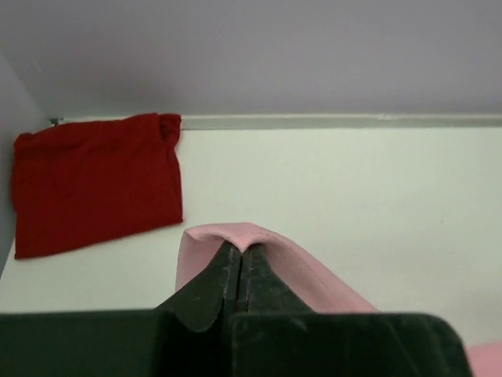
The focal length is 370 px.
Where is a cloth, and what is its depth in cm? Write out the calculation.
Position in the image: (95, 182)
Opposite edges: (11, 195), (179, 174)
Size in the image = sqrt((179 - 11)**2 + (195 - 174)**2) = 169 px
Real size ~ 24.8 cm
Depth = focal length * real size / size in the image = 370 * 24.8 / 169 = 54.3 cm
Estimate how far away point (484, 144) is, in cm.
63.5
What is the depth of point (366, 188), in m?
0.588
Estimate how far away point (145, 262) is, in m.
0.524
